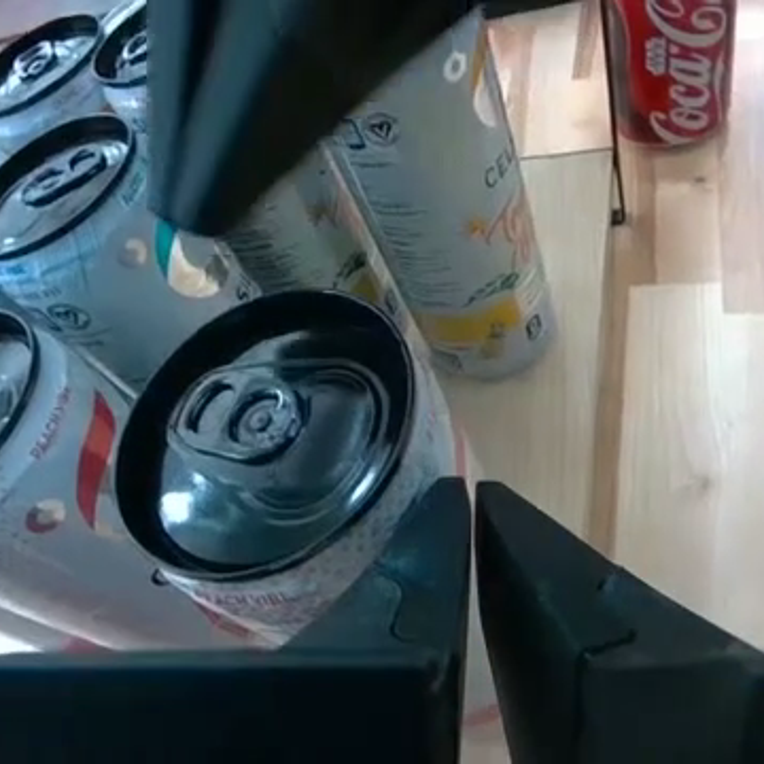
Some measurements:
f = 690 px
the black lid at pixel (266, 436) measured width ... 0.054 m
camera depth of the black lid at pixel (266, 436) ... 0.113 m
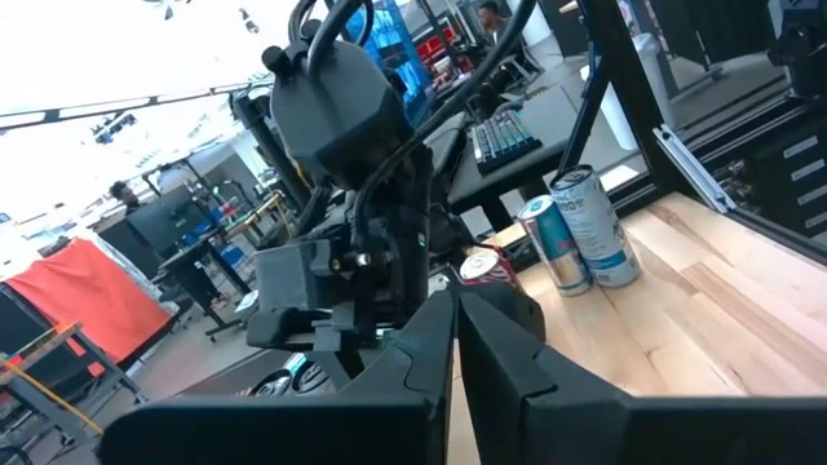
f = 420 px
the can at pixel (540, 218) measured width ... 0.047 m
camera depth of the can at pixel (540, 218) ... 0.527 m
